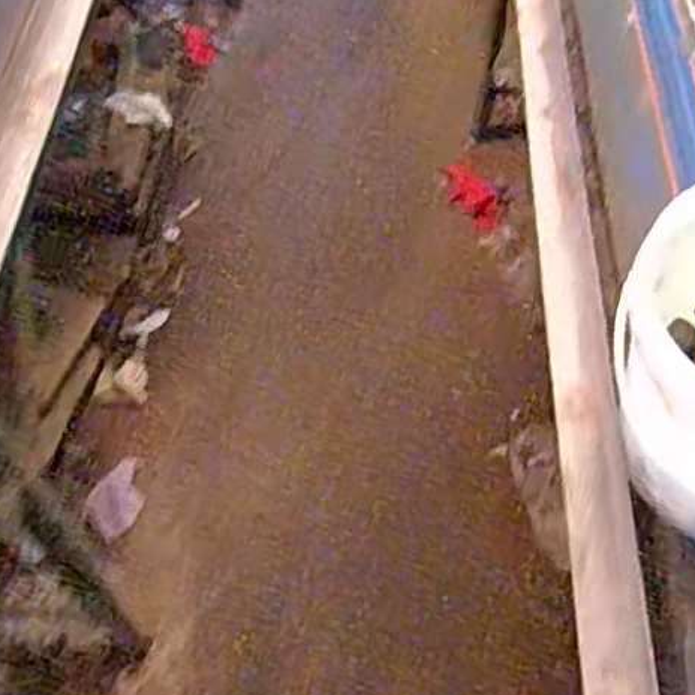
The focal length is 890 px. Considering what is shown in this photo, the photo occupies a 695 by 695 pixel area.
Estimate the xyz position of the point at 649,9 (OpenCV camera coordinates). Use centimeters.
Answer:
(33.9, -38.0, 96.4)

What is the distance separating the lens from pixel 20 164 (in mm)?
832

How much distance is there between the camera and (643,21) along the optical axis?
37.61 inches

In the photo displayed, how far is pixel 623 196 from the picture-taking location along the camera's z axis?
2.685ft

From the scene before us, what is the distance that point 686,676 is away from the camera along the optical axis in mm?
589

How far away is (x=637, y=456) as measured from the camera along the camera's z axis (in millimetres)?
619

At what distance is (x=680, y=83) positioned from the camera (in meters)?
0.89

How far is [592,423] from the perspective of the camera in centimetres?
69.1

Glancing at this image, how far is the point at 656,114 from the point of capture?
87.6 centimetres

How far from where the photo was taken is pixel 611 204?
2.680 ft
